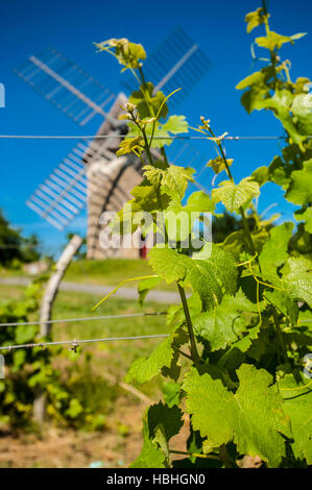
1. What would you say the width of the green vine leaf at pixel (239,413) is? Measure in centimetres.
13.8cm
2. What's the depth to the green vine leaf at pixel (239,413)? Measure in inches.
23.0in
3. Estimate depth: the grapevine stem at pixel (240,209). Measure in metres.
0.656m
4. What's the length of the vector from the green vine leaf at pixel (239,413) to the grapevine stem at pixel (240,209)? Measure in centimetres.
25.3cm
